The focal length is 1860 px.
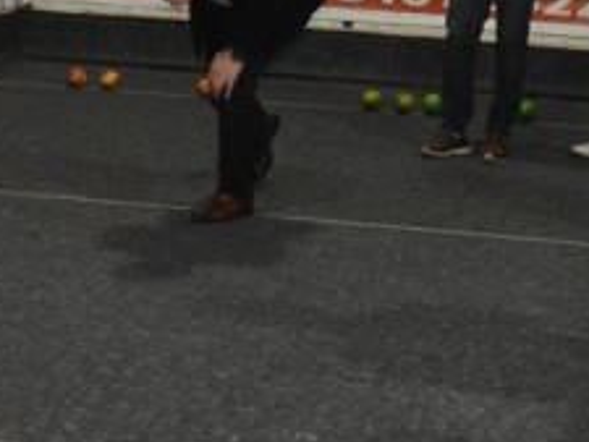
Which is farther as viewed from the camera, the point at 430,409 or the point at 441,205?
the point at 441,205

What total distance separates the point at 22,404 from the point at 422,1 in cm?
686

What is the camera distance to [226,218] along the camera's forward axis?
279 inches

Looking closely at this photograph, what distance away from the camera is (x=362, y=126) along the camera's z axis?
9.71 meters

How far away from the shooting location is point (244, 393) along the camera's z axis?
4927 mm

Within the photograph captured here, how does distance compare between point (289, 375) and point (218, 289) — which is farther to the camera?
point (218, 289)

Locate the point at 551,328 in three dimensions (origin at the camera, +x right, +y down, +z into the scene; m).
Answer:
(0.79, 0.33, 5.76)

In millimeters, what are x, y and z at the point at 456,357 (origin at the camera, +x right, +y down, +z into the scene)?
(465, 390, 5387)

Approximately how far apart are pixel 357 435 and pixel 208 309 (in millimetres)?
1218

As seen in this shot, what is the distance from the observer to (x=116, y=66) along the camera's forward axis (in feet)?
38.1

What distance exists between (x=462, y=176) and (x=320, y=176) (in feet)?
2.13

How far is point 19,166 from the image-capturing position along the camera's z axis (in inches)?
316

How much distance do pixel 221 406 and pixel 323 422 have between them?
271 mm

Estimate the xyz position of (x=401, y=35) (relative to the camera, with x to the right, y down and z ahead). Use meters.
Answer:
(0.65, -1.13, 11.27)

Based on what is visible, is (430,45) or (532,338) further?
(430,45)

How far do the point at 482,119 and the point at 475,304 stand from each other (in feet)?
13.8

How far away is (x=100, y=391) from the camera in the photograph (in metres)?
4.86

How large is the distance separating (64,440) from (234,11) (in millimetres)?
2908

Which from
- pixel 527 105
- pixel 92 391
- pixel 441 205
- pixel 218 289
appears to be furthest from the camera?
pixel 527 105

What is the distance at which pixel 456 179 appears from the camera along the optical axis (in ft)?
27.1

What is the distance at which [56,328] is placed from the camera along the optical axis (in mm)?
5445

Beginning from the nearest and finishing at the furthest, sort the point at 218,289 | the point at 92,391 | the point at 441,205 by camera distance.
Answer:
the point at 92,391
the point at 218,289
the point at 441,205

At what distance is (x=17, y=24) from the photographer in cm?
1167
